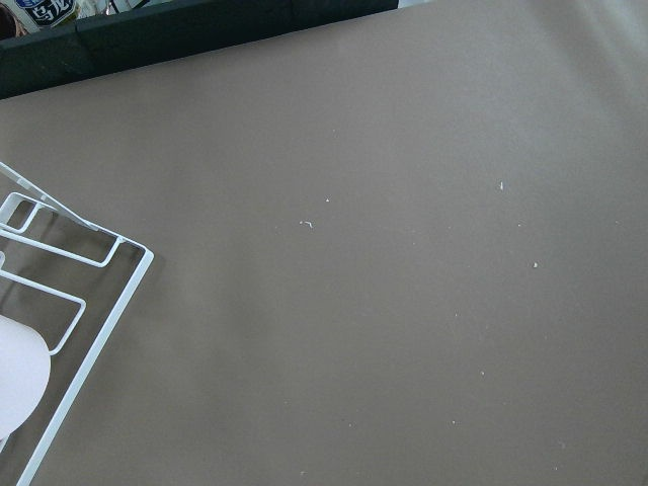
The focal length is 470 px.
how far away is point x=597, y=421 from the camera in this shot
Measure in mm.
335 millimetres
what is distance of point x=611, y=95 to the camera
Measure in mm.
420 millimetres
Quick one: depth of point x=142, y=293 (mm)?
368 millimetres
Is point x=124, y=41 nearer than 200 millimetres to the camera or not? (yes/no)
no
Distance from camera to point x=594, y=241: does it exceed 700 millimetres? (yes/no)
no
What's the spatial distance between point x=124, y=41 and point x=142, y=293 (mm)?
222 millimetres
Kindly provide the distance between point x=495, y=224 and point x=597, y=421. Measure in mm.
161 millimetres
